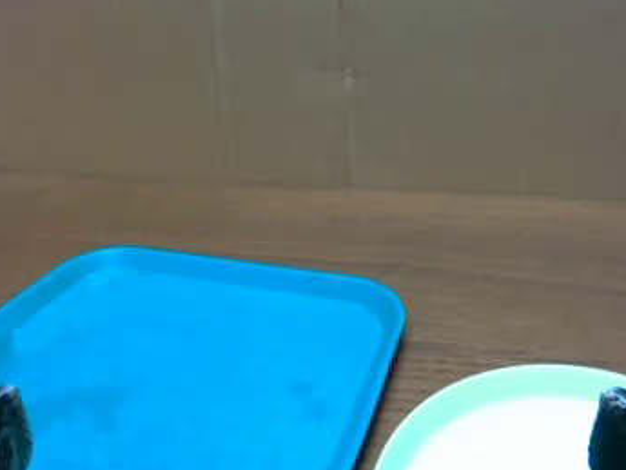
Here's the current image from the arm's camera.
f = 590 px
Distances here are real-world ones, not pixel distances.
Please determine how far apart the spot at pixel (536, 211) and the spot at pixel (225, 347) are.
~0.345 m
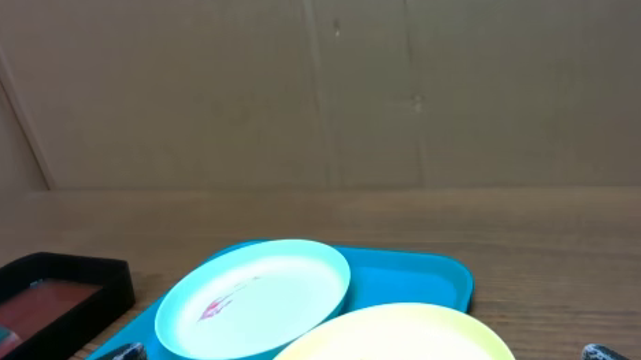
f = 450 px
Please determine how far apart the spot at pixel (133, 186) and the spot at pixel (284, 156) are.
~0.358 m
